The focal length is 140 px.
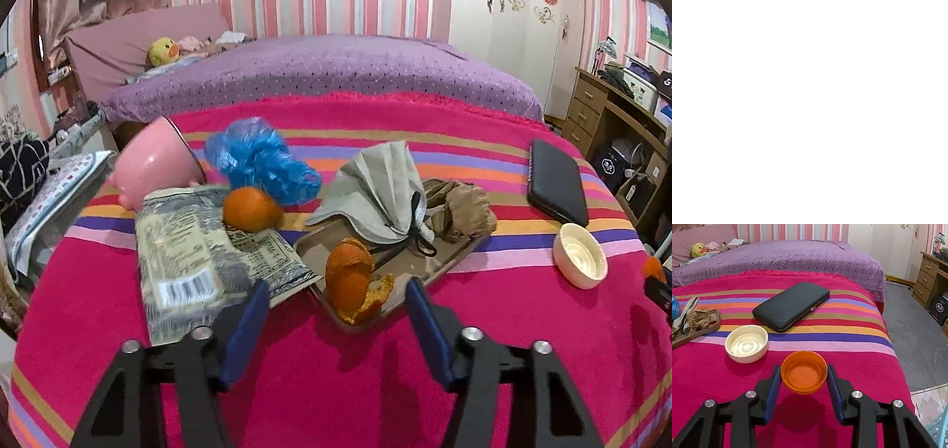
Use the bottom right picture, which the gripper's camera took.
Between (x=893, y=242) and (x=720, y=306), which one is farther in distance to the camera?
(x=893, y=242)

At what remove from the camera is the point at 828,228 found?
2.089 meters

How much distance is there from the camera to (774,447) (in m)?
0.097

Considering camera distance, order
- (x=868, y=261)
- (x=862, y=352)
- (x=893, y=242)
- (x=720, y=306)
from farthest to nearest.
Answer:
1. (x=893, y=242)
2. (x=868, y=261)
3. (x=720, y=306)
4. (x=862, y=352)

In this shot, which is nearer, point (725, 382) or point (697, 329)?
point (725, 382)

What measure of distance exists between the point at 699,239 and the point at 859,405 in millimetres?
2472

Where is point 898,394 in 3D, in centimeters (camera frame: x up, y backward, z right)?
(-7.3, -13.9, 11.0)

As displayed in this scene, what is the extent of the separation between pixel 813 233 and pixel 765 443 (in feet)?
9.561

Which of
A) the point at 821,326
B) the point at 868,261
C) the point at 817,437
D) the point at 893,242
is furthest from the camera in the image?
the point at 893,242

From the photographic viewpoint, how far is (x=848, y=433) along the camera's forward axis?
109 millimetres

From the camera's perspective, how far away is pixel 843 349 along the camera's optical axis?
0.190 m

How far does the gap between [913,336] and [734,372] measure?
132.3 centimetres

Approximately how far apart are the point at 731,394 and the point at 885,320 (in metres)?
1.309

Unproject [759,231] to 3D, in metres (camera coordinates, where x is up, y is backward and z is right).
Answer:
(2.085, -2.125, -0.977)

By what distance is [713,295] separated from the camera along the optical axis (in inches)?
11.77

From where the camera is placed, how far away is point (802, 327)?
0.729 feet

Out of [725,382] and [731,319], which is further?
[731,319]

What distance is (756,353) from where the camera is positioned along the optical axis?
0.160 meters

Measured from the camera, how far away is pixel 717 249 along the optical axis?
1474 millimetres

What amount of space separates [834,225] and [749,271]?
259.9cm

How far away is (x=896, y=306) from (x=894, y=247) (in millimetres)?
1208

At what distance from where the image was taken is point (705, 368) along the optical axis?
152 mm

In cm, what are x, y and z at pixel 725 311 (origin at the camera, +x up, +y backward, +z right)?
(5.1, -25.4, -17.5)
